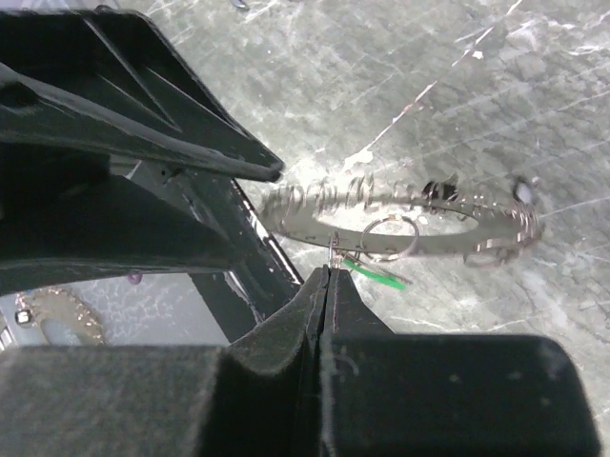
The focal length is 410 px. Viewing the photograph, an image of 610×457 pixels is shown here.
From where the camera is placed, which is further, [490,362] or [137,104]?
[137,104]

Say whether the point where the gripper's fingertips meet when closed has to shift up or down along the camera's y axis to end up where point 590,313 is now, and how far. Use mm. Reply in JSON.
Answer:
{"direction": "down", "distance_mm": 46}

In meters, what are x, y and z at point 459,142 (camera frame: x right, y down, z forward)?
(0.129, -0.072, 0.332)

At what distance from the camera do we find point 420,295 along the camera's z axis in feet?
1.169

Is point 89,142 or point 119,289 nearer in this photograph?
point 89,142

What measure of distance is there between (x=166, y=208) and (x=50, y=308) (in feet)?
1.845

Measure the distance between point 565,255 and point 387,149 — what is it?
0.170 m

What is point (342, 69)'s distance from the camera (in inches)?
15.15

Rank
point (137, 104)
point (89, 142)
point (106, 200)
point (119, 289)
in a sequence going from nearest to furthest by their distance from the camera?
point (89, 142), point (137, 104), point (106, 200), point (119, 289)

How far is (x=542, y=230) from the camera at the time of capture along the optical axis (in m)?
0.302

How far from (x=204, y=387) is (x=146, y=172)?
520 millimetres

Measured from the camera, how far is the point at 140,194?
0.649 feet

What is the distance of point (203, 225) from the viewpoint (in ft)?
0.642

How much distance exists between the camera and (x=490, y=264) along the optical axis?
12.75 inches

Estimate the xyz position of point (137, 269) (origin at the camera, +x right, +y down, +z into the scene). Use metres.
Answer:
(-0.066, 0.017, 0.173)

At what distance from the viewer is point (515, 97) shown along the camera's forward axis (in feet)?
1.009

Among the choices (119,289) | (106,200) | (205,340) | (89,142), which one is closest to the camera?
(89,142)

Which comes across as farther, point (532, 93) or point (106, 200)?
point (532, 93)

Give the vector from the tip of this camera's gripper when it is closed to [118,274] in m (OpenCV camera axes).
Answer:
(-0.084, 0.000, 0.024)

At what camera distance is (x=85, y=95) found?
5.64 inches

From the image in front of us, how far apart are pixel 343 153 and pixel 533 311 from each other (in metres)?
0.213

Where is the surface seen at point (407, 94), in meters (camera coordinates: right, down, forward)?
(0.090, -0.117, 0.353)

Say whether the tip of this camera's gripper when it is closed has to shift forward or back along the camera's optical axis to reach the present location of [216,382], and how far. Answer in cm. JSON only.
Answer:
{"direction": "back", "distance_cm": 11.5}

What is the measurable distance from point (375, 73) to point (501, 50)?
10.8 cm

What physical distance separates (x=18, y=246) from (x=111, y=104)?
62mm

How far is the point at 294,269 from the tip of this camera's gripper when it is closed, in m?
0.277

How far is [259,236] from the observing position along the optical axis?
1.454ft
